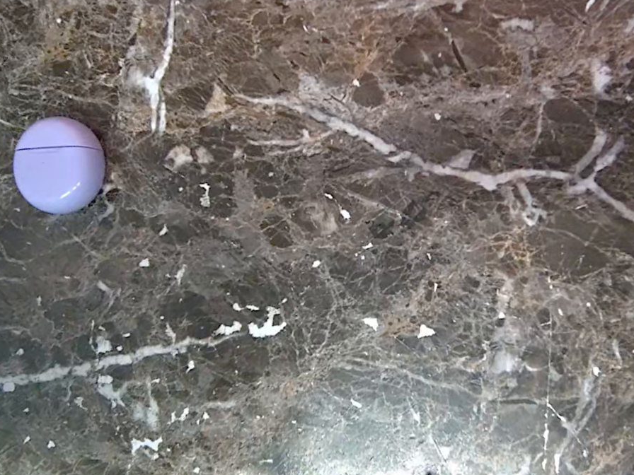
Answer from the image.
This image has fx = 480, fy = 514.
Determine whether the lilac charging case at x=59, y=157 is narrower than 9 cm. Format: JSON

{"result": true}

